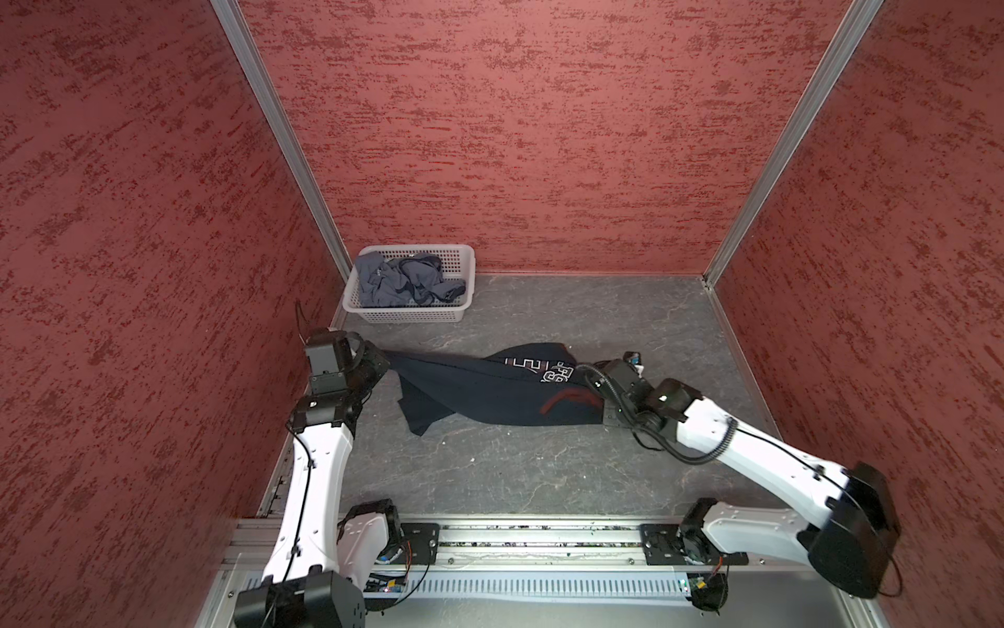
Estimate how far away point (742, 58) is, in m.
0.798
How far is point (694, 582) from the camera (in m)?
0.731
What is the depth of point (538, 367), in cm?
98.4
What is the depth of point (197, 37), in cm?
68.0
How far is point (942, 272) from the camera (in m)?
0.601
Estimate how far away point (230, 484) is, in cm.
75.3
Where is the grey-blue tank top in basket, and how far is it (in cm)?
(381, 279), 110.8 cm
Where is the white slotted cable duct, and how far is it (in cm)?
(420, 586), 70.9 cm
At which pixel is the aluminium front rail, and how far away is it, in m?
(481, 546), 0.764 m
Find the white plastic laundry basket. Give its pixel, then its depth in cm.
(458, 261), 120.4 cm
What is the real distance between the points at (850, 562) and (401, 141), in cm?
107.7
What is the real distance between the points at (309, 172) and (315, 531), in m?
0.886
